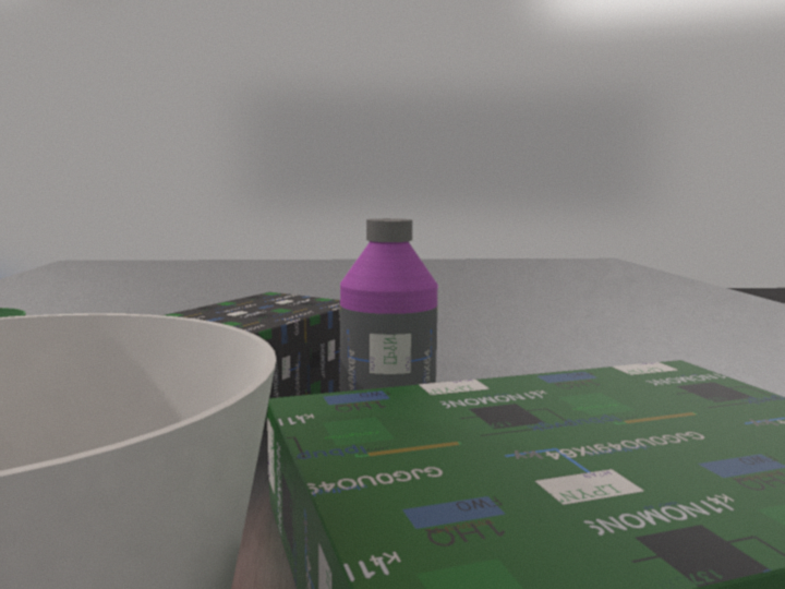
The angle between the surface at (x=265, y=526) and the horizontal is 0 deg.
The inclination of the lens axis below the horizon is 10 deg.
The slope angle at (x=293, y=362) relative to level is 90 deg.
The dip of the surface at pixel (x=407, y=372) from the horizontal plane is 90 deg.
